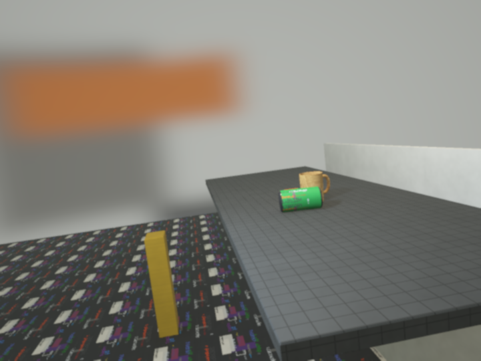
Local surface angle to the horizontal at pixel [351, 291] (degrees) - 0°
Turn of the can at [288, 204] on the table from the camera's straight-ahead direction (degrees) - 88°
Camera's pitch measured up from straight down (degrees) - 82°
